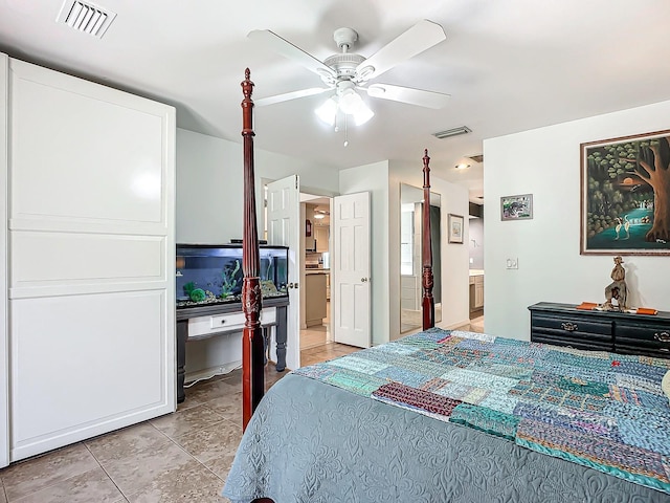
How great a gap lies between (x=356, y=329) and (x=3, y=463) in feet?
11.6

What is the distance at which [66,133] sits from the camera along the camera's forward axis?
2.34 meters

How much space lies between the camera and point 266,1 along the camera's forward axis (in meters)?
1.72

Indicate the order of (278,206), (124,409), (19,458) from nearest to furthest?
1. (19,458)
2. (124,409)
3. (278,206)

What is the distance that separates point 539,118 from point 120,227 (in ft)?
11.4

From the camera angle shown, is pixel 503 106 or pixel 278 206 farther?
pixel 278 206

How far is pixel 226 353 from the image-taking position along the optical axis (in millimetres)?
3863

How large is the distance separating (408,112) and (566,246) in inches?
73.0

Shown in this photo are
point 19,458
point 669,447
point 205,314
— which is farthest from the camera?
point 205,314

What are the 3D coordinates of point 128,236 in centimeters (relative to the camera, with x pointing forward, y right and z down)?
(260, -146, -11)

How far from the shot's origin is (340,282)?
5094 mm

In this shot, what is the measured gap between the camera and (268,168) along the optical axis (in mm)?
4266

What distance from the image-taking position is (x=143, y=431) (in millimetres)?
2576

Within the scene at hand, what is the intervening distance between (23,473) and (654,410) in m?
3.03

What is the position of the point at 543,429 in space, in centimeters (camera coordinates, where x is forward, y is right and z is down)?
(109, 62, 53)

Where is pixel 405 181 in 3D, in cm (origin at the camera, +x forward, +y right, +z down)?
(495, 95, -93)

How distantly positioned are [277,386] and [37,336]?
1689 mm

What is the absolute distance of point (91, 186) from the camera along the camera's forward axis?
244cm

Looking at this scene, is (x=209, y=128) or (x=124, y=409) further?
(x=209, y=128)

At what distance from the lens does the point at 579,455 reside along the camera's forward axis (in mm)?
963

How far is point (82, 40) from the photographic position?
2.06 meters

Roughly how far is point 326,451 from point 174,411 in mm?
2063
